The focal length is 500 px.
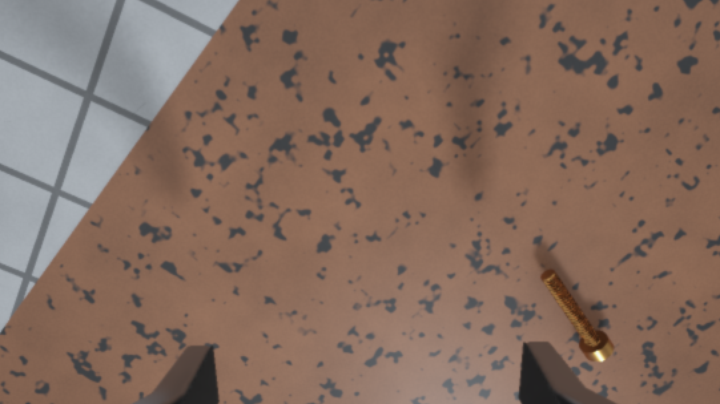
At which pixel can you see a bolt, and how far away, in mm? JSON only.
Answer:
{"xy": [575, 315], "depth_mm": 186}

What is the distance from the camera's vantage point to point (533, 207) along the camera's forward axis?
0.598ft

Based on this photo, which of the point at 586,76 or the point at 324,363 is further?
the point at 324,363

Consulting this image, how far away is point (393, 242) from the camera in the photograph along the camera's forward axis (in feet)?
0.61

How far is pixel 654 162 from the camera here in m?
0.18

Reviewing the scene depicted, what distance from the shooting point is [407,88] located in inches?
6.66

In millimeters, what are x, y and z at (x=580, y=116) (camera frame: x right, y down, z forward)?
(76, -29, 173)

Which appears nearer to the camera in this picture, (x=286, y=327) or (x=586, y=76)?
(x=586, y=76)

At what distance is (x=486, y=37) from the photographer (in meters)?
0.17

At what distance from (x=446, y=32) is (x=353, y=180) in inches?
2.29

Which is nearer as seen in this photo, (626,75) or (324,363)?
(626,75)

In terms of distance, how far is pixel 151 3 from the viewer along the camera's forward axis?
0.16 meters

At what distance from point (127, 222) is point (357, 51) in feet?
0.34

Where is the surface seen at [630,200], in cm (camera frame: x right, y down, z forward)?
(9.8, -0.1, 18.2)

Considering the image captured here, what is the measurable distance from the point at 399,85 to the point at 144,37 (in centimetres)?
8.4

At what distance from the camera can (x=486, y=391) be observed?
0.21 meters

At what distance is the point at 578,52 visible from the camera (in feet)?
0.55

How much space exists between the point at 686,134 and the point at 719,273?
0.06 m
